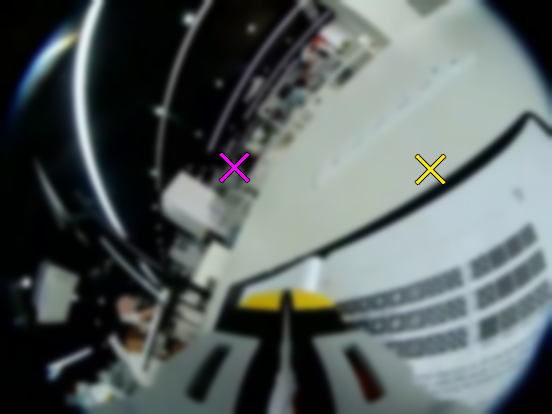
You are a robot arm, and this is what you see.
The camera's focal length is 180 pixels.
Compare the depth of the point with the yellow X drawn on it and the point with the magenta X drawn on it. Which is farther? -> The point with the magenta X drawn on it.
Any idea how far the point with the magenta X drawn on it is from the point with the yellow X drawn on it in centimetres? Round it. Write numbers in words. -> Five hundred fourteen centimetres.
